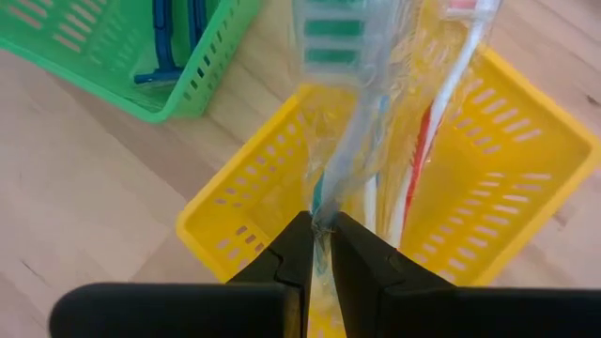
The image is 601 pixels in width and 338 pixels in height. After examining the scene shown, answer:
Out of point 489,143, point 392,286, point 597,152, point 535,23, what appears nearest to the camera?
point 392,286

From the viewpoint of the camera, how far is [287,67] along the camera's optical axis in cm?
19.3

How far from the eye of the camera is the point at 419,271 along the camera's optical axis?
65mm

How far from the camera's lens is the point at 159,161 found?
19.4 cm

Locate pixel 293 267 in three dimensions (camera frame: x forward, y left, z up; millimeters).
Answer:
(66, 1, -21)

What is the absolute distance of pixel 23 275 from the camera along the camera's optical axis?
0.631 feet

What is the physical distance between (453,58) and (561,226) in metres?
0.130

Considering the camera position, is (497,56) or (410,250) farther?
(410,250)

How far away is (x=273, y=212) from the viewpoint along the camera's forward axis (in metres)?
0.182

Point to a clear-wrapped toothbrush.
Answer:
(331,112)

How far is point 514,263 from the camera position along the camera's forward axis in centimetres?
17.9

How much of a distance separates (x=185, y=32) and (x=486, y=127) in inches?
7.27

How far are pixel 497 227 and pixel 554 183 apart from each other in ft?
0.096

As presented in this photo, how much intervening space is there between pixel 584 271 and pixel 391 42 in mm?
182

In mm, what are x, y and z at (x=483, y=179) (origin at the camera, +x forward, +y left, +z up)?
(176, -107, -5)

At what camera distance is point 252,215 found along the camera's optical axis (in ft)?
0.587

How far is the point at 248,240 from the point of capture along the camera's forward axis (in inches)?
6.13

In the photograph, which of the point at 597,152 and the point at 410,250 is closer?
the point at 597,152
